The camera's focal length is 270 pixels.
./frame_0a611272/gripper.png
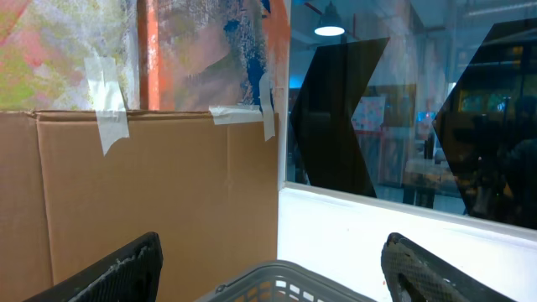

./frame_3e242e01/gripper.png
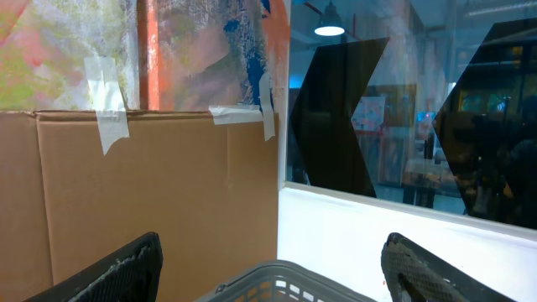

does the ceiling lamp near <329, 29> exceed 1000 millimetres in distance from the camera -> no
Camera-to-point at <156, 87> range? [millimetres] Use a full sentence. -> The z-distance from the camera to the point at <156, 87> is 537 millimetres.
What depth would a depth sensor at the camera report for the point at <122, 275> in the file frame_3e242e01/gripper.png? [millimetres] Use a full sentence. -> In camera coordinates, the point at <122, 275> in the file frame_3e242e01/gripper.png has a depth of 75 millimetres.
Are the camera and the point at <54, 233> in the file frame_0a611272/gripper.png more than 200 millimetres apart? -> yes
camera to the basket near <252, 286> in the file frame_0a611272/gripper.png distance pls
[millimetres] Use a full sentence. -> Relative to the camera, the basket near <252, 286> in the file frame_0a611272/gripper.png sits at a depth of 571 millimetres.
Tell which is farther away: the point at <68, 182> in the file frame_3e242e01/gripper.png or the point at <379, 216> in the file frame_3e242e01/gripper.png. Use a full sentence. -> When the point at <68, 182> in the file frame_3e242e01/gripper.png and the point at <379, 216> in the file frame_3e242e01/gripper.png are compared by camera distance, the farther is the point at <379, 216> in the file frame_3e242e01/gripper.png.
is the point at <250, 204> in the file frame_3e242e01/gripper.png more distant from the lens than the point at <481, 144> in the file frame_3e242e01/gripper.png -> yes
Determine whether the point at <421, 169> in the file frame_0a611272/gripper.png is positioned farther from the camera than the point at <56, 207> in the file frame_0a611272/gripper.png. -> yes
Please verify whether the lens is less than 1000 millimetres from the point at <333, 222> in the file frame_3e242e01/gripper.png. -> yes
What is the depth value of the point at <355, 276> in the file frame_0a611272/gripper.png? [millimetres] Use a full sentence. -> The point at <355, 276> in the file frame_0a611272/gripper.png appears at a camera distance of 766 millimetres.
